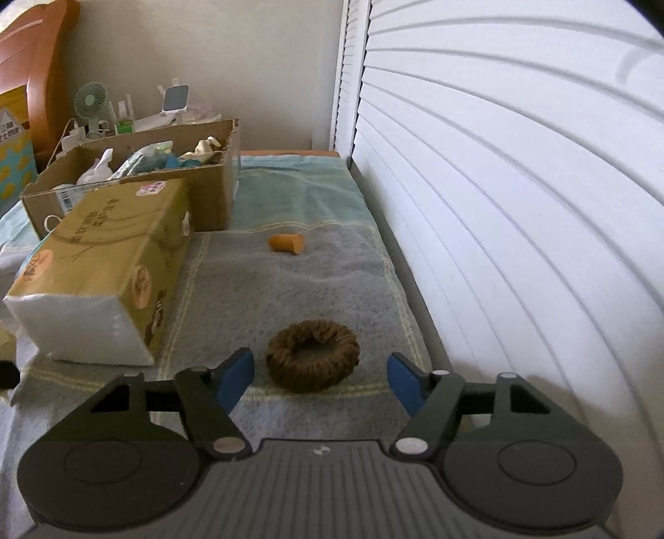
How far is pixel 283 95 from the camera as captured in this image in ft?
2.649

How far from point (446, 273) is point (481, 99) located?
113 millimetres

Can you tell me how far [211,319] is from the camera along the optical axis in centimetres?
18.3

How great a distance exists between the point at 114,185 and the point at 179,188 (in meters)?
0.064

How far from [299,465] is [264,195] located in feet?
0.952

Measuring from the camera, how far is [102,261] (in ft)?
0.434

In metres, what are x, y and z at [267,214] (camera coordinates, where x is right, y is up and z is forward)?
(-0.051, 0.066, 0.279)

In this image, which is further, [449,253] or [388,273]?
[388,273]

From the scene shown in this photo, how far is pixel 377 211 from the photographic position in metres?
0.338

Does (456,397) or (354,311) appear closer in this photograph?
(456,397)

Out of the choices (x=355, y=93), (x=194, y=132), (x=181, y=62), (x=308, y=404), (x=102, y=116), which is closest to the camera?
(x=308, y=404)

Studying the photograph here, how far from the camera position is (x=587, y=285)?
0.082m

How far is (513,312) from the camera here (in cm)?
12.6

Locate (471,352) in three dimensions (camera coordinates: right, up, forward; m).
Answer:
(0.086, -0.039, 0.161)

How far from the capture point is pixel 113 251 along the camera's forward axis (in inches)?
5.46

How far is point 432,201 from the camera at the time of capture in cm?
20.9

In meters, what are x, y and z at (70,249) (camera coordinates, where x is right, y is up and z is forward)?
(-0.149, 0.021, 0.137)

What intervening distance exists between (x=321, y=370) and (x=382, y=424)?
42 millimetres

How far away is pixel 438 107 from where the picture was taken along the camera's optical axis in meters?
0.184

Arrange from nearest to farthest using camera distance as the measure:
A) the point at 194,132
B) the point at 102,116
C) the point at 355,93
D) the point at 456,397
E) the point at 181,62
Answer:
the point at 456,397 < the point at 194,132 < the point at 355,93 < the point at 102,116 < the point at 181,62

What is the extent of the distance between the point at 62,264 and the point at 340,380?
16.7 cm

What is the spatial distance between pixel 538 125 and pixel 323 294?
0.519ft

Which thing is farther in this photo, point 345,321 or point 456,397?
point 345,321
